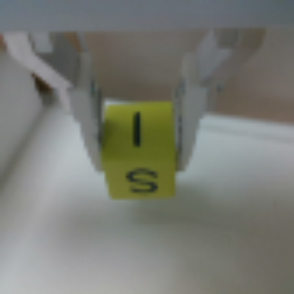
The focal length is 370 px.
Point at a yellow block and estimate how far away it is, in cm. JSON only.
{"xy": [138, 152], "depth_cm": 18.9}
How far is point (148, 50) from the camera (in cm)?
35.9
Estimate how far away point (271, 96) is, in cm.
36.4
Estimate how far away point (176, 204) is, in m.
0.211
